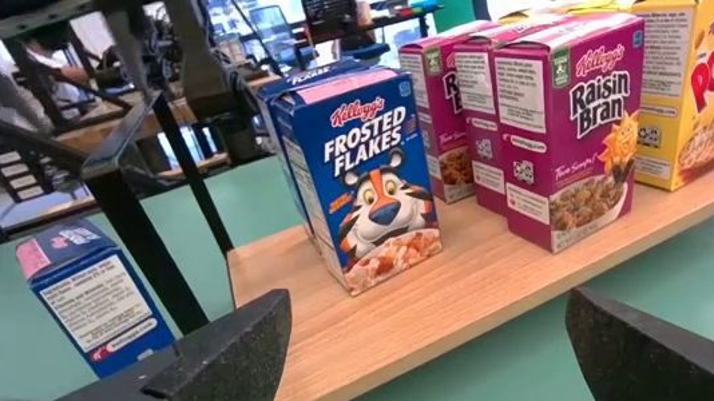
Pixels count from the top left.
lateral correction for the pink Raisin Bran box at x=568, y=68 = right
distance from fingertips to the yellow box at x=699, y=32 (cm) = 24.9
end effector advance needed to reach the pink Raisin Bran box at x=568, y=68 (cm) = 13.6
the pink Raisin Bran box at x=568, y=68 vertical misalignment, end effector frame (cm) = up: 6.0
